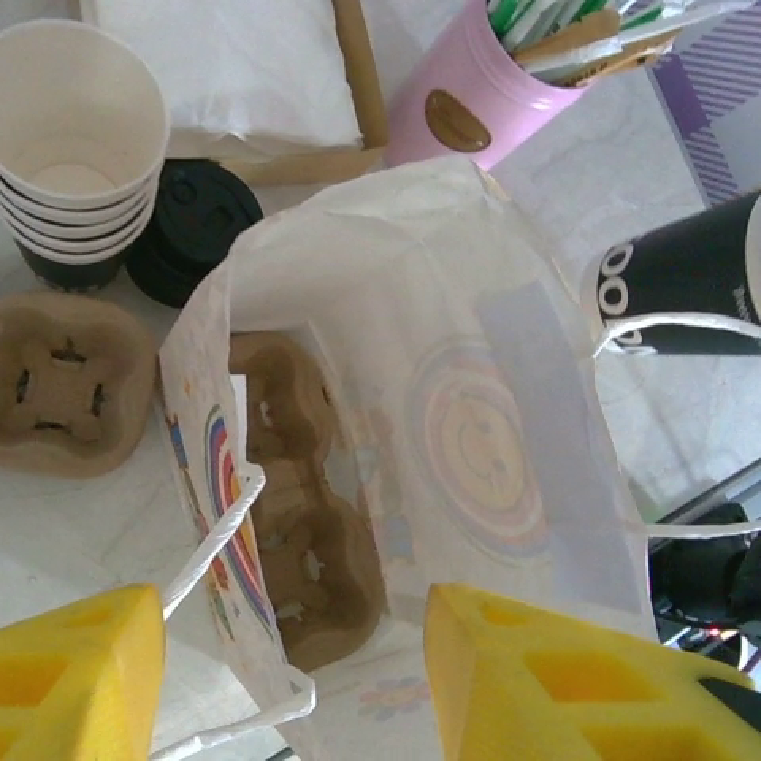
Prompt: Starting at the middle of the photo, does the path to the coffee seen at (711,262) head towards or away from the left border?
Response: away from

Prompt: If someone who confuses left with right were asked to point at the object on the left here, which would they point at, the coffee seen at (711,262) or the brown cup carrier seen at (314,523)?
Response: the coffee

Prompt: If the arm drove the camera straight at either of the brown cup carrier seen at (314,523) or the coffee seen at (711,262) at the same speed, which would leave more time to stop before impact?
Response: the brown cup carrier

